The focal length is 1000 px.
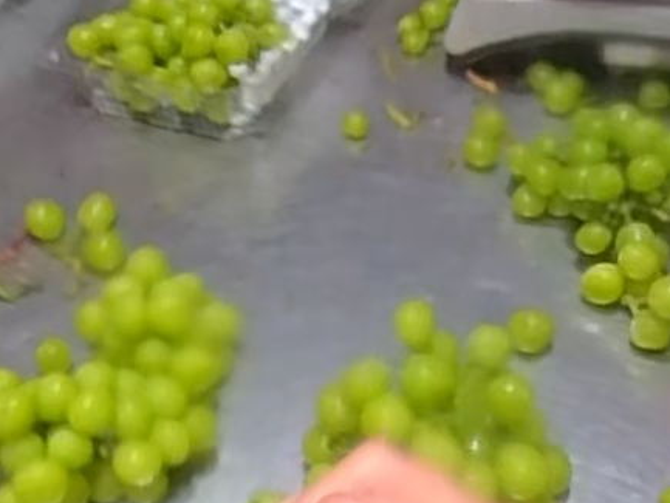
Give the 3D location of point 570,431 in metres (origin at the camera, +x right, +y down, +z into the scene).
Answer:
(0.136, 0.104, 0.587)

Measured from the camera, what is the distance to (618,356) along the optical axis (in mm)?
658

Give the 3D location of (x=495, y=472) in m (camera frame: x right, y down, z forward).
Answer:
(0.082, 0.113, 0.515)

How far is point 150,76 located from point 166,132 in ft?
0.164

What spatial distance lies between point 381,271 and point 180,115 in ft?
0.700

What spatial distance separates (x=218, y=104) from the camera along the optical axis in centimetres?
75.5

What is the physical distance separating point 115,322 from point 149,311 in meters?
0.022

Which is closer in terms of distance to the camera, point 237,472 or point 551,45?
point 237,472

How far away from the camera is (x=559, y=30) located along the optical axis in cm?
80.5

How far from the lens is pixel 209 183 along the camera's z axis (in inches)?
30.16

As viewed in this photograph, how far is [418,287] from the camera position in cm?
68.2

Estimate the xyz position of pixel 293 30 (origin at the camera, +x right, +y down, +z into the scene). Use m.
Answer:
(-0.033, -0.172, 0.790)

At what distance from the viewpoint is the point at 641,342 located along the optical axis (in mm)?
630

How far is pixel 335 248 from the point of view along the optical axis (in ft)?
2.353

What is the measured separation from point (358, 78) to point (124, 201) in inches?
9.06

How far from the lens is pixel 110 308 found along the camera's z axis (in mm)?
618

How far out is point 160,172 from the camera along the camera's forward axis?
0.773 m

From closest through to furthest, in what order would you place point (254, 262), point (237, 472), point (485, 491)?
point (485, 491), point (237, 472), point (254, 262)

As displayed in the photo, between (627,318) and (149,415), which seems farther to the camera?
(627,318)

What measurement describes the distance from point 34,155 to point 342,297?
0.287m

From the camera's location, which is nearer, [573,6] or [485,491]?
[485,491]

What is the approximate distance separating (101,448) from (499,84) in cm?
48.3

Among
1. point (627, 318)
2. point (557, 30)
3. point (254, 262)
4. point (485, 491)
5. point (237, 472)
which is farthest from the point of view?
point (557, 30)
